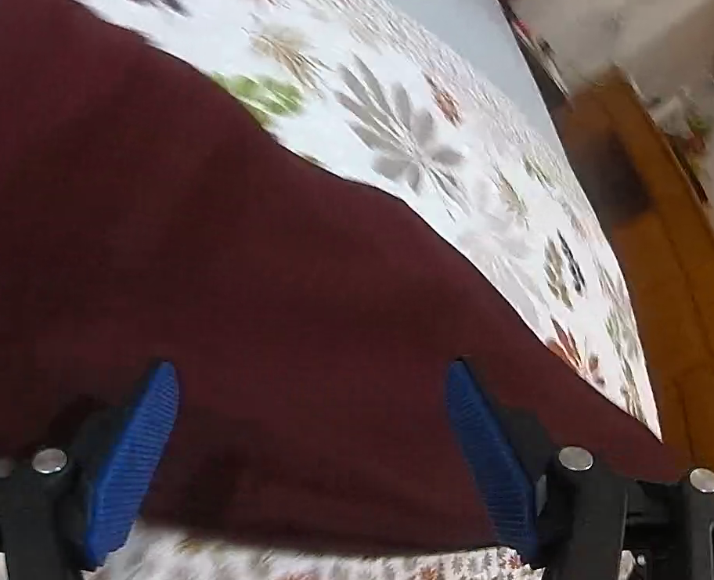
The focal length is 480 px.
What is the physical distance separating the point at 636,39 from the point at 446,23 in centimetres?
180.0

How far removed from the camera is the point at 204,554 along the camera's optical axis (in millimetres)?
163

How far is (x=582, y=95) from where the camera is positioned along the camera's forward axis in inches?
83.43

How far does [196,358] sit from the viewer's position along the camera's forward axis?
0.169 m

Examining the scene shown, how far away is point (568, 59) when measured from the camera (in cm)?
198.2

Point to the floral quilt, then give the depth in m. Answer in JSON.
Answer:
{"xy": [391, 81], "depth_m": 0.468}

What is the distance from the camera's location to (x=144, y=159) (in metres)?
0.154

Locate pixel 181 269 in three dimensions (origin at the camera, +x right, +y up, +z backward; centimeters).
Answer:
(-6.6, 0.7, -17.1)

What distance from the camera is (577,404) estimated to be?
0.390m

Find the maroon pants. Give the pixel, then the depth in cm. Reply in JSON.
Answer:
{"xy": [124, 222], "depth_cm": 15.1}

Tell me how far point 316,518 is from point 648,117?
7.448ft

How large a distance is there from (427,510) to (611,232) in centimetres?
190.4

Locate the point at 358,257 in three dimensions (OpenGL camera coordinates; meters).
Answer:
(0.001, 0.017, -0.250)

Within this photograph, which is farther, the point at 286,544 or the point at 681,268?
the point at 681,268

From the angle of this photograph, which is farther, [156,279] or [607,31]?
[607,31]

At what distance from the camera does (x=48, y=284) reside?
5.14 inches

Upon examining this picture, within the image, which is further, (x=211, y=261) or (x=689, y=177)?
(x=689, y=177)

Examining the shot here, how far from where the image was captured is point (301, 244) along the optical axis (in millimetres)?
223

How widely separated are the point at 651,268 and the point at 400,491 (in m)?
1.781
